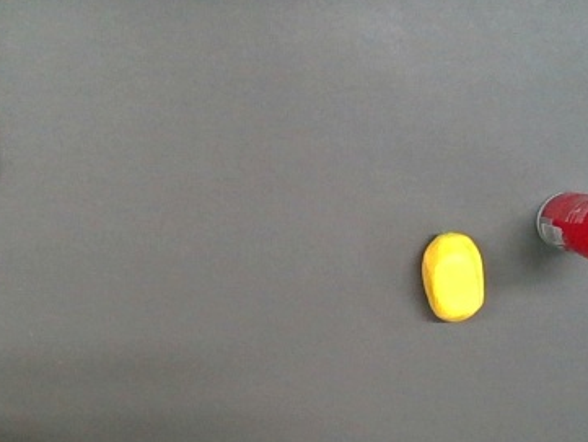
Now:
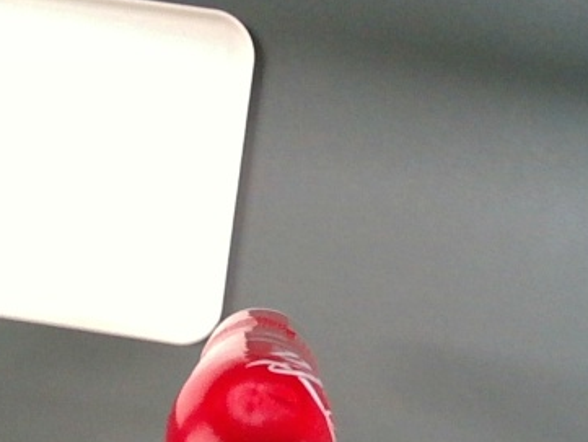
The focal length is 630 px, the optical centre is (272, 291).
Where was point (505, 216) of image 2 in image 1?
[216, 26]
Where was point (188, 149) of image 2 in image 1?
out of view
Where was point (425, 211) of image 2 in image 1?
[143, 35]
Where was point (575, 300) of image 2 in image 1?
[299, 95]
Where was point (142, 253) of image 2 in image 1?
out of view
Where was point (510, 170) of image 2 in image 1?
out of view
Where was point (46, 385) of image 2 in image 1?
out of view
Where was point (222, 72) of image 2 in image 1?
out of view
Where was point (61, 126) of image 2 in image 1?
out of view
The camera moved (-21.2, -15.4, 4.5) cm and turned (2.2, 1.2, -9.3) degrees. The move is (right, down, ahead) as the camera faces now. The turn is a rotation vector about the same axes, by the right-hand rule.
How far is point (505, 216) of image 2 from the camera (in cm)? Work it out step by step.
Match in image 1: (216, 26)
Lens distortion: small
Without the rotation = (216, 26) rotated by (-2.2, -1.2, 9.3) degrees = (245, 47)
Shift in x = 245 - 505 = -260 px
Pixels from centre = 245 - 272 = -27 px
Depth = (focal length × move right - pixels from centre × move ahead) / shift = (630 × (-21.2) - (-27) × 4.5) / (-260) = (-13356 - (-121.5)) / (-260) = -13234.5 / (-260) = 50.9 cm
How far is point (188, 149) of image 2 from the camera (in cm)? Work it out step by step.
Match in image 1: out of view, so can't triangulate
Depth by eye ≈ 50.6 cm
